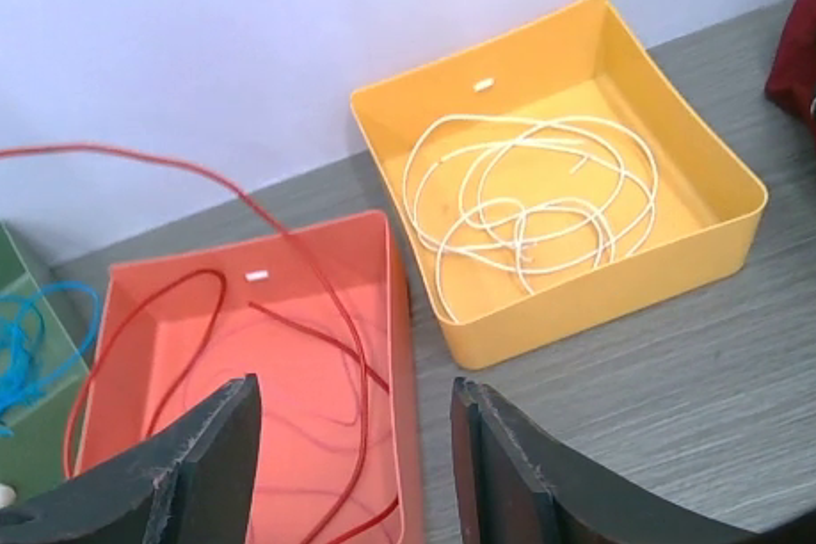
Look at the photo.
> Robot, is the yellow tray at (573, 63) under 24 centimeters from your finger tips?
No
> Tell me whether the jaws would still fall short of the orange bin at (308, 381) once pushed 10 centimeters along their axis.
Yes
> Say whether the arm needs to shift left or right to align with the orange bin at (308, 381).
Looks like left.
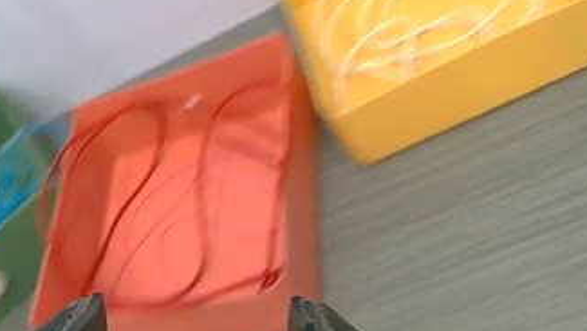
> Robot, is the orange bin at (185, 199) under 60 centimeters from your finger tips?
Yes
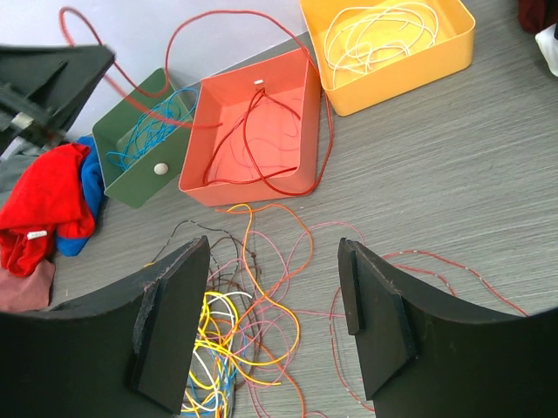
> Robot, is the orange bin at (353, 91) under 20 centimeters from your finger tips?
No
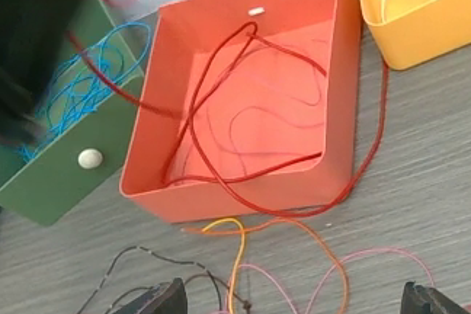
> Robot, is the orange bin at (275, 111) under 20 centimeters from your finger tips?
No
